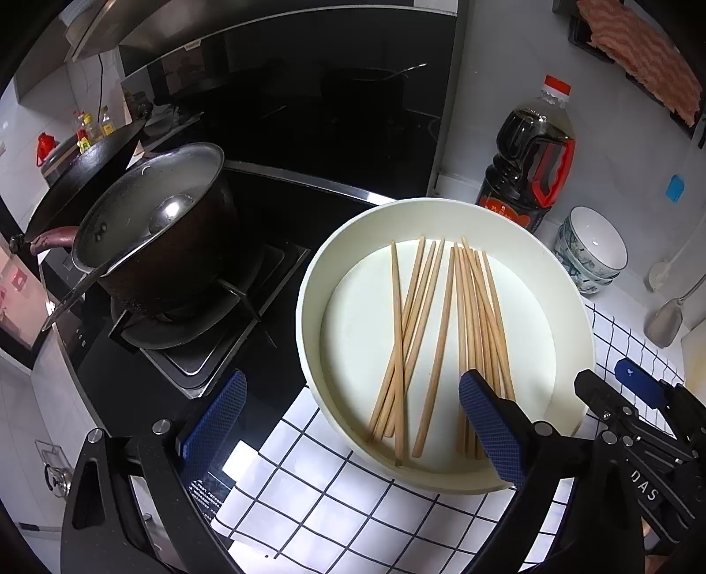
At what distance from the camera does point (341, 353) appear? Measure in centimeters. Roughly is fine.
25 cm
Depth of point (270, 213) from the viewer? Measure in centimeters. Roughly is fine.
40 cm
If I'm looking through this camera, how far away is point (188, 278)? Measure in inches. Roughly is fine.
9 in
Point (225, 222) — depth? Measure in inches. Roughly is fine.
9 in
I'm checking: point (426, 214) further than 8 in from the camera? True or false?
true
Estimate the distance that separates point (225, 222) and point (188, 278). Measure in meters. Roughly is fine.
0.07 m
